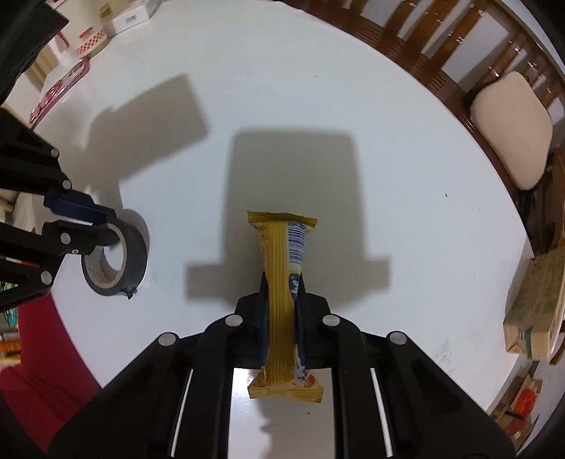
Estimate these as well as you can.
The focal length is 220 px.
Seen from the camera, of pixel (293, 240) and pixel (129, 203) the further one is pixel (129, 203).
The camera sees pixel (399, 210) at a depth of 14.5 cm.
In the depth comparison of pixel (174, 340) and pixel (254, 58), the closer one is pixel (174, 340).
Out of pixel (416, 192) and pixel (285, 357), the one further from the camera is pixel (416, 192).
